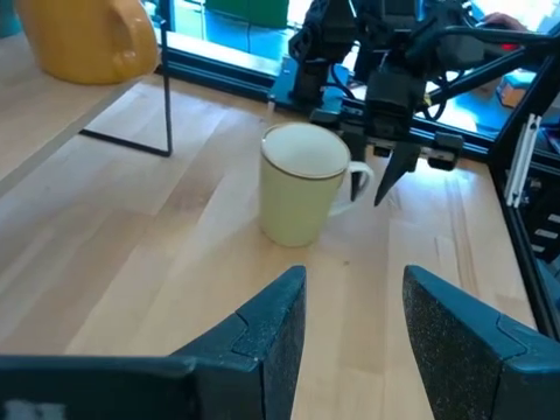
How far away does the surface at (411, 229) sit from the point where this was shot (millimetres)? 513 millimetres
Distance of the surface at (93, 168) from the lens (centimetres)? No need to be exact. 51 centimetres
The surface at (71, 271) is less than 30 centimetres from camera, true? no
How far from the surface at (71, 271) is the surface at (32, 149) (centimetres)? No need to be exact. 15 centimetres
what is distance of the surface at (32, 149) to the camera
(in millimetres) 293 millimetres
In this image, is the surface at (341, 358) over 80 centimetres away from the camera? no
